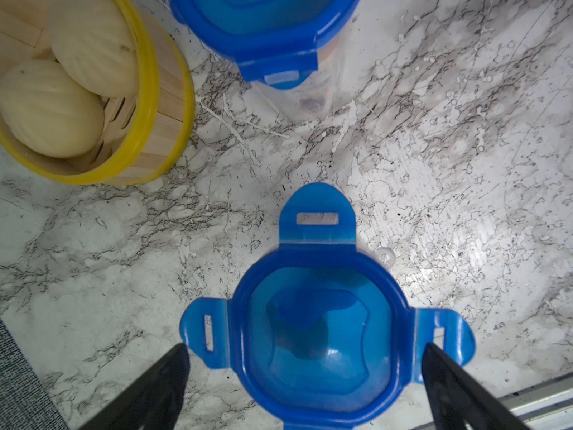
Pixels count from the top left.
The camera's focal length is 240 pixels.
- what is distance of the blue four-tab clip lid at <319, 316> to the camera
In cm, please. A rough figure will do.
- 10 cm
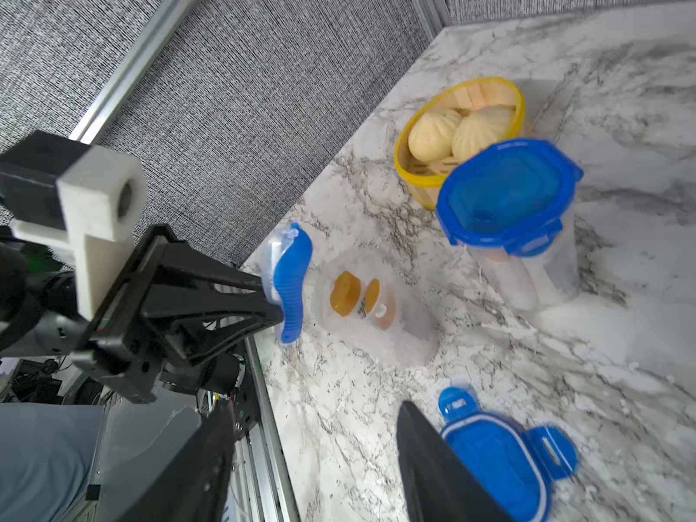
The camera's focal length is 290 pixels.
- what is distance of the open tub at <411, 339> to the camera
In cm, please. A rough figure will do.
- 30 cm
